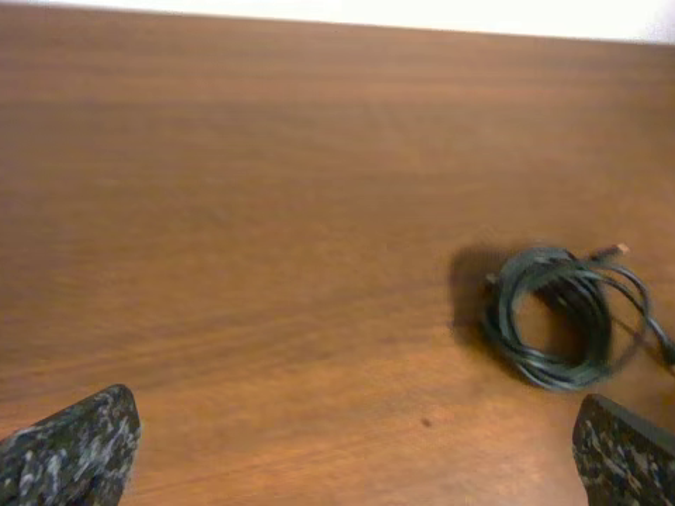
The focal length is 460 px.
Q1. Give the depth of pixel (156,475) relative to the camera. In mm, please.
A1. 276 millimeters.

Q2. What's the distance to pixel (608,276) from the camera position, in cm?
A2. 42.1 centimeters.

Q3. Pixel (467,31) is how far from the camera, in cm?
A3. 61.1 centimeters.

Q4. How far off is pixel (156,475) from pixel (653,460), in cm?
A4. 27.9 centimeters.

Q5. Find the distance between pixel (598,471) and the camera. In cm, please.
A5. 8.5 centimeters.

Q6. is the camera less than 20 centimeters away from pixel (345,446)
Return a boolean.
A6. False

